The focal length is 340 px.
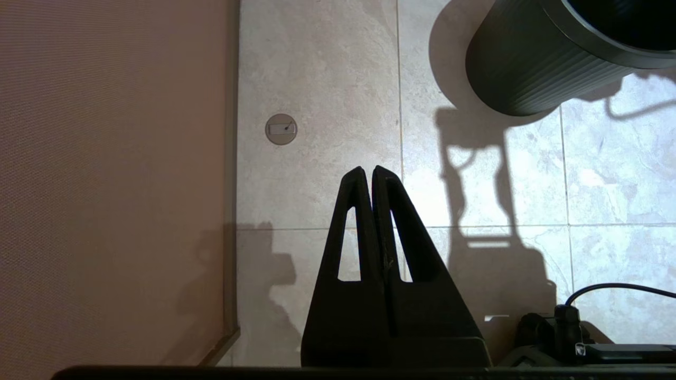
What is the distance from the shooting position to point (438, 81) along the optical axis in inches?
25.36

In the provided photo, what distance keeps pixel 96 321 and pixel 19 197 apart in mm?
120

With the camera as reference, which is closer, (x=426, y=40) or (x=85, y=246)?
(x=85, y=246)

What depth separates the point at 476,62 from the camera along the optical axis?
1.967 ft

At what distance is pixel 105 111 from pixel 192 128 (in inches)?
6.59

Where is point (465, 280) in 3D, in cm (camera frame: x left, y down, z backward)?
(-24.0, 15.7, -61.1)

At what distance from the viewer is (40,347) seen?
0.226 meters

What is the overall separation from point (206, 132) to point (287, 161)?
163 mm

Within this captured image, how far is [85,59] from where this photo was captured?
0.898 ft

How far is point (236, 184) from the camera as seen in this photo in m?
0.628

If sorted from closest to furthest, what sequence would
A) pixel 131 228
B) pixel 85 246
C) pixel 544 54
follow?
pixel 85 246 < pixel 131 228 < pixel 544 54

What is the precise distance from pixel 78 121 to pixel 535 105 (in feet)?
2.062

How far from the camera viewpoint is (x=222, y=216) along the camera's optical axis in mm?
569

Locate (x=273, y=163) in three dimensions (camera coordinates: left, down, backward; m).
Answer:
(0.108, -0.055, -0.630)

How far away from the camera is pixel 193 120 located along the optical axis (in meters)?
0.464

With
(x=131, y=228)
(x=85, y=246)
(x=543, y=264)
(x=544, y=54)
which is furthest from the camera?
(x=543, y=264)

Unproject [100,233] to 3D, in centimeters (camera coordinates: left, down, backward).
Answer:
(19.5, 3.4, -28.8)

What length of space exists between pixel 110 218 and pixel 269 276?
0.346 m

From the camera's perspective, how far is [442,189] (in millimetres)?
624

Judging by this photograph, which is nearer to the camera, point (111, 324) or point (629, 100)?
point (111, 324)

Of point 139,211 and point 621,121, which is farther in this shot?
point 621,121

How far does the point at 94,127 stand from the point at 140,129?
64 mm

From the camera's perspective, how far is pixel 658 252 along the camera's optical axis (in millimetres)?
611
